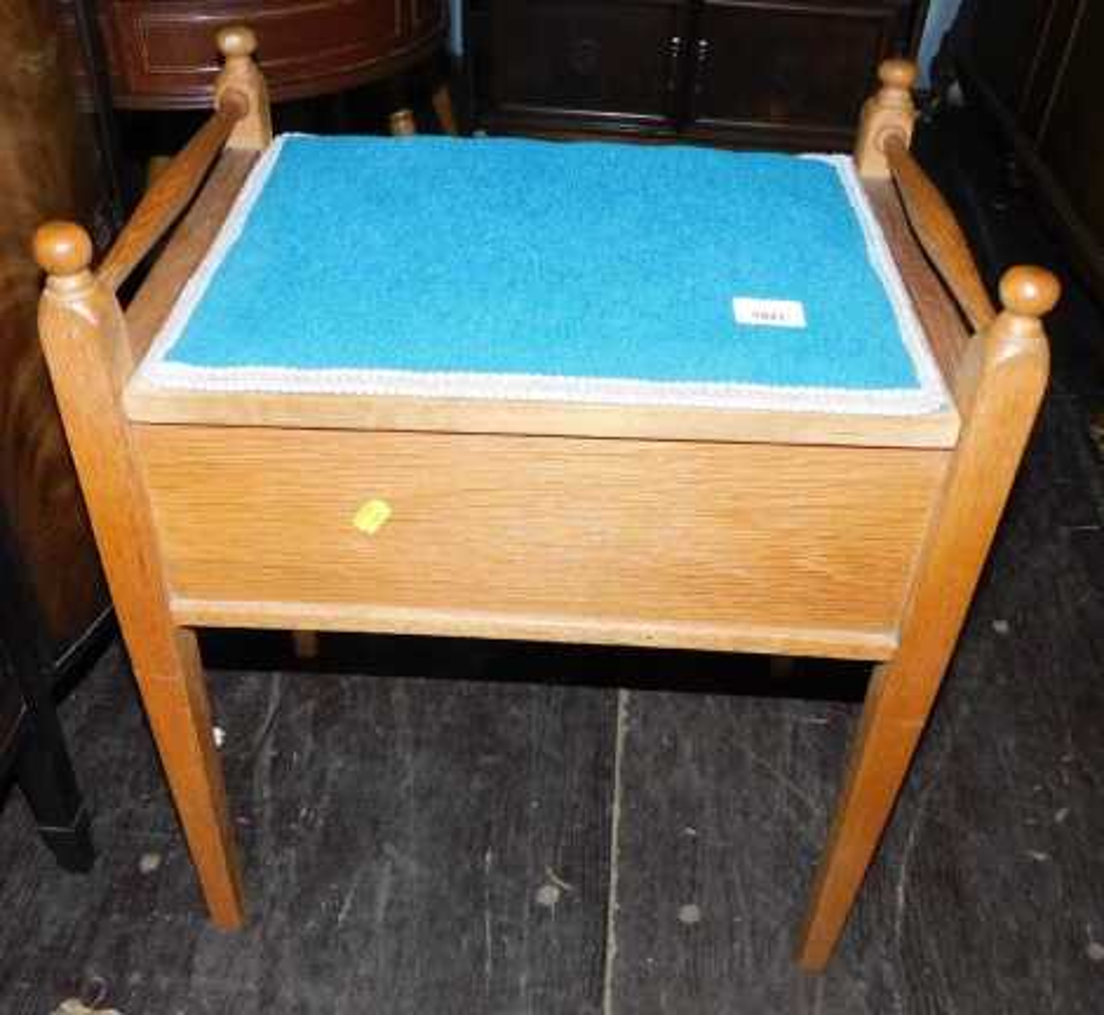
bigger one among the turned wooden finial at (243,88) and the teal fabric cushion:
teal fabric cushion
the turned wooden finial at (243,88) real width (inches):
1.4
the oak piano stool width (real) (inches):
19.7
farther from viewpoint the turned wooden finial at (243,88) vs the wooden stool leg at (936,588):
turned wooden finial
